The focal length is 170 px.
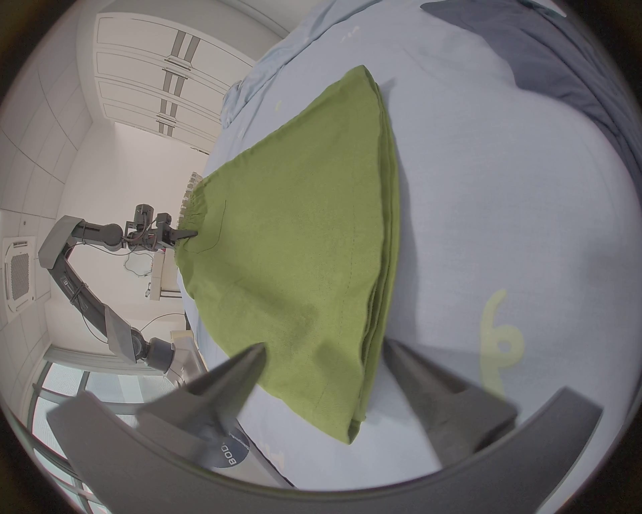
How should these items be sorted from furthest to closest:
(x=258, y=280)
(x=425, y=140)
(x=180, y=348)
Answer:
(x=180, y=348) → (x=258, y=280) → (x=425, y=140)

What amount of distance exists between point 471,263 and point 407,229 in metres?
0.038

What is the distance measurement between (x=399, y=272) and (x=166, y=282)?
12.419 ft

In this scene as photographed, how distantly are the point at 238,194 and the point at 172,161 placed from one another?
273.8cm

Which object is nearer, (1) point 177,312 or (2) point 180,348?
(2) point 180,348

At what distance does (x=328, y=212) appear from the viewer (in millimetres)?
130

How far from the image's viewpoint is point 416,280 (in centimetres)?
8.3

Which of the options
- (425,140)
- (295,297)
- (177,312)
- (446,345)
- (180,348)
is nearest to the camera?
(446,345)

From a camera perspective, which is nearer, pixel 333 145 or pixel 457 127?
pixel 457 127

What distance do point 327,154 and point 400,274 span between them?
0.396ft

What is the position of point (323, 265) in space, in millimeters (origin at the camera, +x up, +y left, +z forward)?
(-6, -3, 126)

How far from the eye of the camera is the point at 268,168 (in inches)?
8.24

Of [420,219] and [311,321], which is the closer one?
[420,219]

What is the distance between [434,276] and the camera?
7.7cm

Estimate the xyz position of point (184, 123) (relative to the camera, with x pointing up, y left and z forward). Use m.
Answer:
(1.442, 1.461, 1.252)

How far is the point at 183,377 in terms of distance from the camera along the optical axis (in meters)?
0.293

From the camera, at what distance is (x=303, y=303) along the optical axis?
5.10 inches

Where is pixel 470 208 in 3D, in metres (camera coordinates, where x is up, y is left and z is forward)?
(0.025, -0.076, 0.068)

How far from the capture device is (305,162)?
0.523ft

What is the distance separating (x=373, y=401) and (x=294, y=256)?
12.1cm

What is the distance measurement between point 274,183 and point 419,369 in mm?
213

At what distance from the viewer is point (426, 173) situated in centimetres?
8.6

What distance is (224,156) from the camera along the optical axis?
50.8 cm
